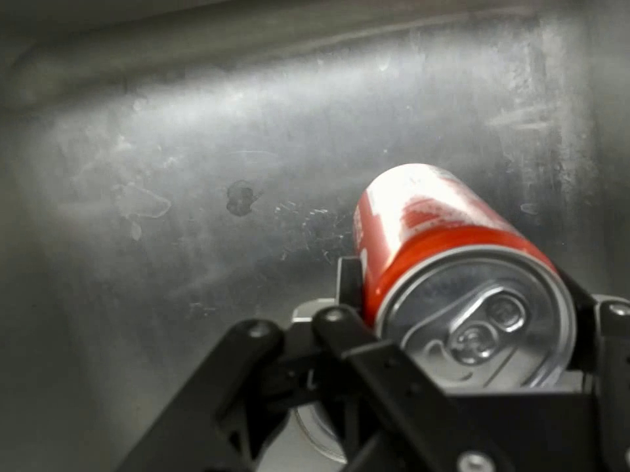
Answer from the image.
- I want the one farther from the camera, the can at 430,209 or point 199,276.
- Point 199,276.
- what is distance of point 33,234 to the camera
Roughly is fine.
- About 310 millimeters.
- Guess how far point 363,29 is from the lens. Roughly is fine.
- About 296 millimeters.
- Is the distance from the camera to point 142,292 smaller than the distance from the camera to point 595,184?
- No.
